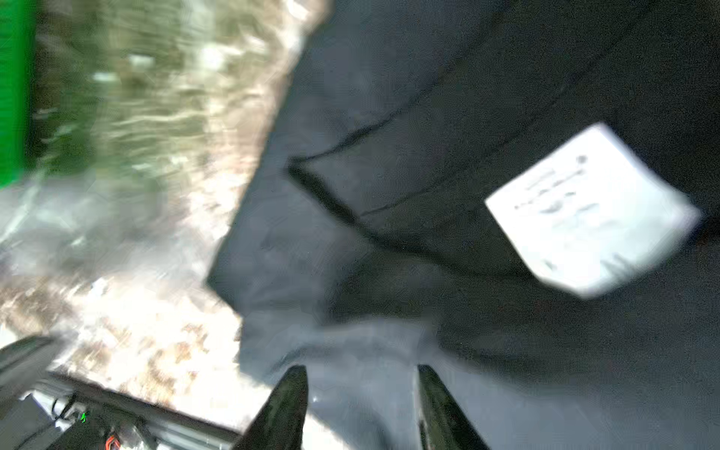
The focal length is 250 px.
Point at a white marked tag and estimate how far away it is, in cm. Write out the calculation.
Position in the image: (593, 221)
Edges: (553, 152), (638, 274)
Size in pixels = √((638 - 553)² + (274 - 152)²) = 149 px
True size ≈ 4.3 cm
Depth = focal length · true size / size in pixels = 250 · 4.3 / 149 = 7.2 cm
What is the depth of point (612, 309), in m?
0.083
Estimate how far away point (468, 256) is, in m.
0.094
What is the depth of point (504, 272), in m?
0.092
